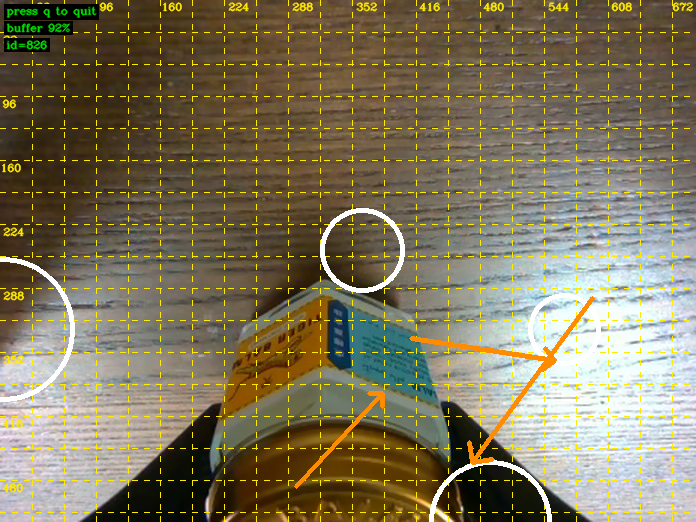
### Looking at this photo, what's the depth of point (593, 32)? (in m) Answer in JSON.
{"value_m": 0.087}

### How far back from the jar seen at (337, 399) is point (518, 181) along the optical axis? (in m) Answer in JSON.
{"value_m": 0.030}

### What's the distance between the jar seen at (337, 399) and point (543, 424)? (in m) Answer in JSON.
{"value_m": 0.086}

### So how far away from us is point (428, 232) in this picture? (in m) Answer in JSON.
{"value_m": 0.102}

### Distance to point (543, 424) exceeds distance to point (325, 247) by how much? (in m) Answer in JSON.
{"value_m": 0.028}

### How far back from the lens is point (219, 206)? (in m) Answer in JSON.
{"value_m": 0.096}

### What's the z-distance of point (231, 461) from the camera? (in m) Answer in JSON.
{"value_m": 0.064}

